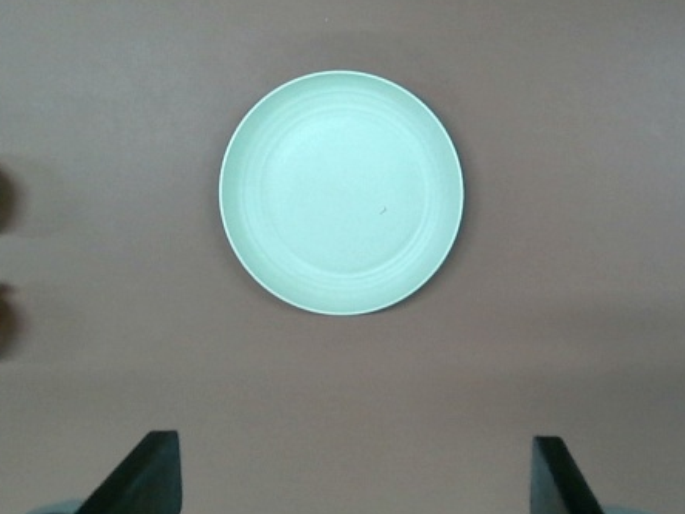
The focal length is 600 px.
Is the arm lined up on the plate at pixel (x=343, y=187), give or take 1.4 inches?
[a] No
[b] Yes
a

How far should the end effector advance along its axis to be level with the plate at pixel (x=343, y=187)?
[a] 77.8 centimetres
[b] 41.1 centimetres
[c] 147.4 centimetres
b

